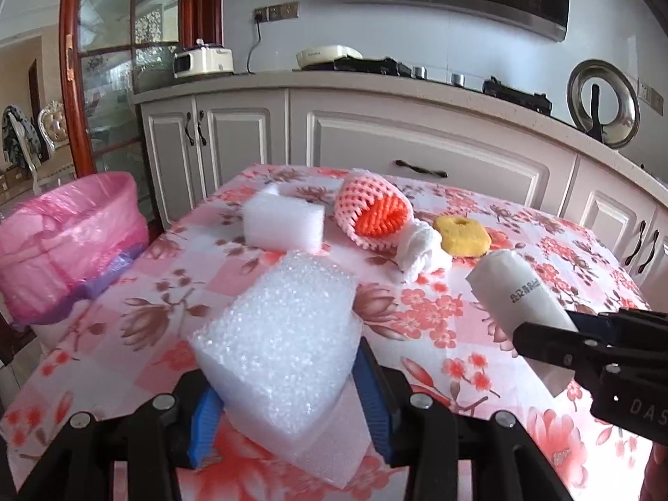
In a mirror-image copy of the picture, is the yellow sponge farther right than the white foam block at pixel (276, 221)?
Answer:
no
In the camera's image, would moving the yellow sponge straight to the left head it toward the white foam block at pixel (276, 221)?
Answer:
yes
